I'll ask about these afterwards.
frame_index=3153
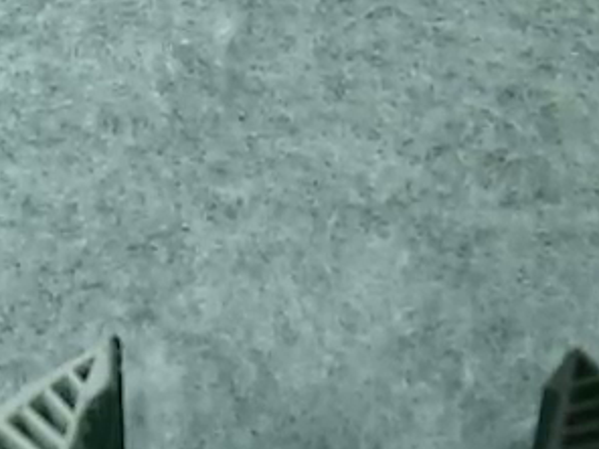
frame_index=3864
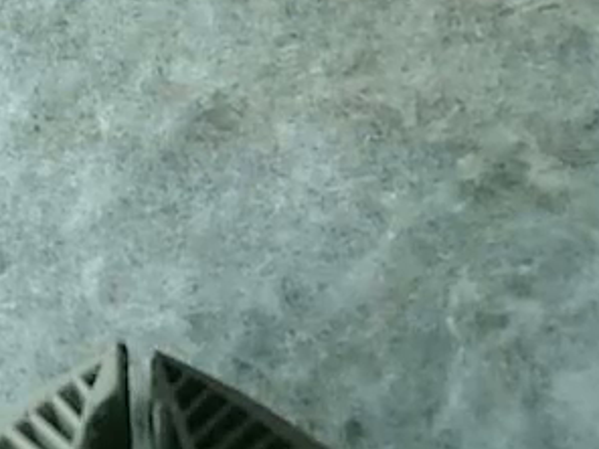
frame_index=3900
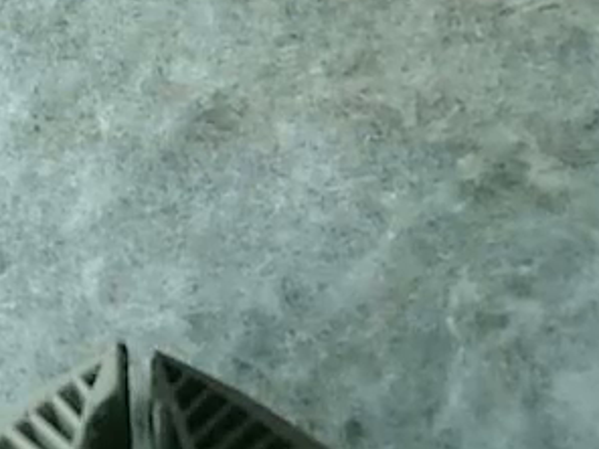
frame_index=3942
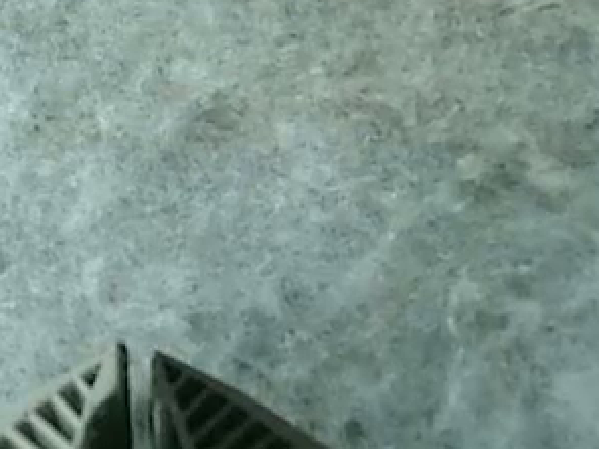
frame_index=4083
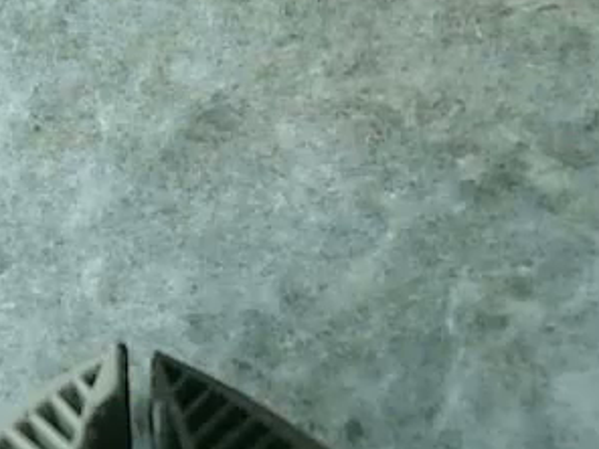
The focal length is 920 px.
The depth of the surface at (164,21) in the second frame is 180 millimeters.
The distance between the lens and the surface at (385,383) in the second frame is 154 millimeters.
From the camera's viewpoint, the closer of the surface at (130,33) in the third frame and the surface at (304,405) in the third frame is the surface at (304,405) in the third frame.
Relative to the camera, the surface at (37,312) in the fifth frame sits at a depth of 158 millimeters.
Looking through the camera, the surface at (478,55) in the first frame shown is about 211 millimeters away.
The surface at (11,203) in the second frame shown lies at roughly 165 millimeters from the camera.
